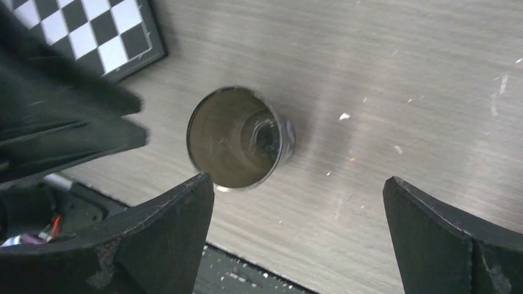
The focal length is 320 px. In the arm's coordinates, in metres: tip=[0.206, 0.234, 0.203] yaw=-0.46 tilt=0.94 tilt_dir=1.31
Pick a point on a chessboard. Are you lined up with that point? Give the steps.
Chessboard: at (82, 9)
Where the gripper would land, going straight down: (347, 168)
Offset right in the image ≈ -0.328 m
Offset up in the image ≈ 0.200 m
Image right, in the arm's axes = (cos(yaw), sin(yaw)) = (cos(-0.46), sin(-0.46)) = (0.896, -0.444)
Image up, in the arm's axes = (-sin(yaw), cos(yaw)) = (0.444, 0.896)
Move = offset right × image right + offset up × image up = -0.328 × (0.896, -0.444) + 0.200 × (0.444, 0.896) = (-0.205, 0.325) m
Goal = tip + move = (0.206, 0.234) + (-0.205, 0.325) = (0.001, 0.559) m
Distance to move = √((-0.205)² + 0.325²) = 0.384 m
Lined up (within 0.02 m)? 0.384 ≥ 0.02, so no
